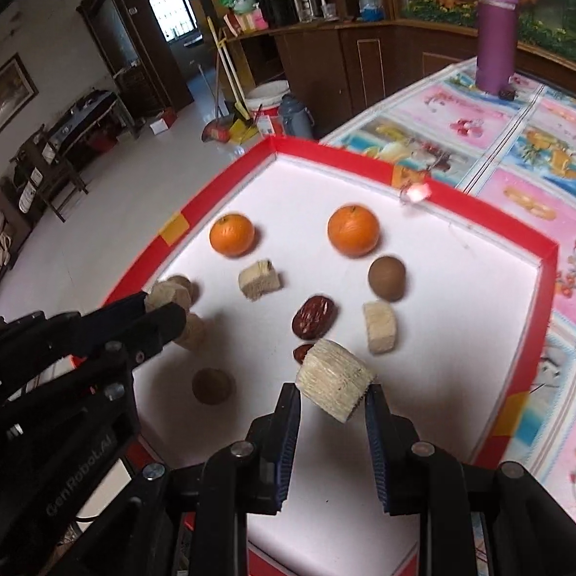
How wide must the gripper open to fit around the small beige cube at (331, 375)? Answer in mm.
26 millimeters
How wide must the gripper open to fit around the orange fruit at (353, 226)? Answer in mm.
32 millimeters
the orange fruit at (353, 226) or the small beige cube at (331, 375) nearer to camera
the small beige cube
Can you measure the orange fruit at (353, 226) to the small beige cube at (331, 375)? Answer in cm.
10.0 centimeters
